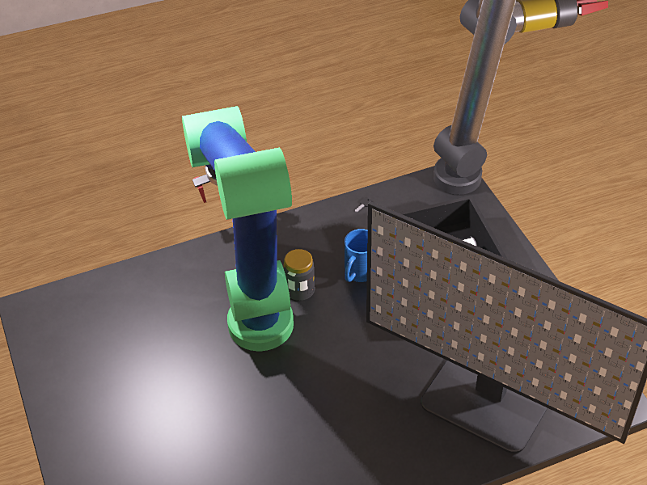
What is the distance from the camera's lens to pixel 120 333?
224.0cm

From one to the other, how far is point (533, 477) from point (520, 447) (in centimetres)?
101.3

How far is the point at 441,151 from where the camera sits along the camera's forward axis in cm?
245.9

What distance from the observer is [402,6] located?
177.83 inches

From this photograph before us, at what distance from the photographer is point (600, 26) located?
4.392 metres

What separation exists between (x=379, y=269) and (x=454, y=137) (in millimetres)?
531

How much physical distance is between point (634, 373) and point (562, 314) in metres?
0.157

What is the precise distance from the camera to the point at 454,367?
84.69 inches

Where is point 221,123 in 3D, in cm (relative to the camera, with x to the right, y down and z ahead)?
(-20.0, -23.3, 209.3)

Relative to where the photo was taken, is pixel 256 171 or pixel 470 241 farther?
pixel 470 241

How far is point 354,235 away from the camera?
2310mm

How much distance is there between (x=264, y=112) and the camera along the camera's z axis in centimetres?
406.3

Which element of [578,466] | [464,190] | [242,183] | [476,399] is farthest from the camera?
[578,466]

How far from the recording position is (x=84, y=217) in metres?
3.701

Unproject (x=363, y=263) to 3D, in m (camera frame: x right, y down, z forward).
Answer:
(0.085, 0.044, 2.278)

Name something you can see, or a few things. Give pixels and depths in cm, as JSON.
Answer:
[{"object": "monitor", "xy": [502, 335], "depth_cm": 193.8}, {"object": "jar", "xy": [299, 274], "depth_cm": 222.7}]

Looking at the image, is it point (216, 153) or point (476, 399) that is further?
point (476, 399)

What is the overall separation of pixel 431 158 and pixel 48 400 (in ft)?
6.792
